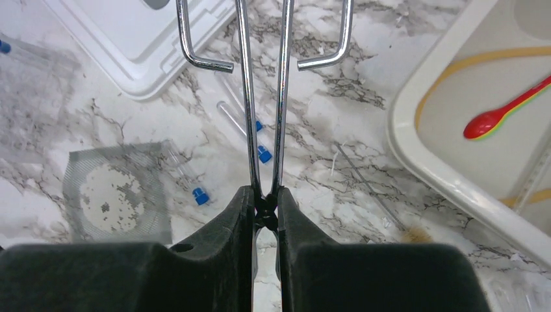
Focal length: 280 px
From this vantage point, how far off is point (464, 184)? 0.143 m
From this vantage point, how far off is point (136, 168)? 0.327 m
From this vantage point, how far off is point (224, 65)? 0.130 m
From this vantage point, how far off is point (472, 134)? 0.270 m
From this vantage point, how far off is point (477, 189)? 0.142 m
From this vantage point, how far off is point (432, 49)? 0.150 m
